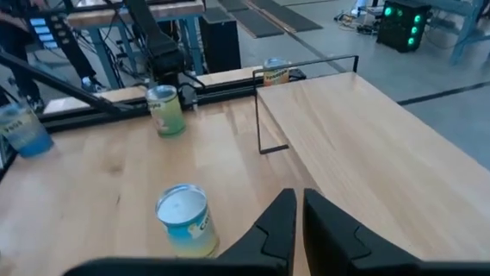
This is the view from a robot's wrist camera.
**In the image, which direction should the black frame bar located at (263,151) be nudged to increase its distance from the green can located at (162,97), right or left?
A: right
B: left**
A

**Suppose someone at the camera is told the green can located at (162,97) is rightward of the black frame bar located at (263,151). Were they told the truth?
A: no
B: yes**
A

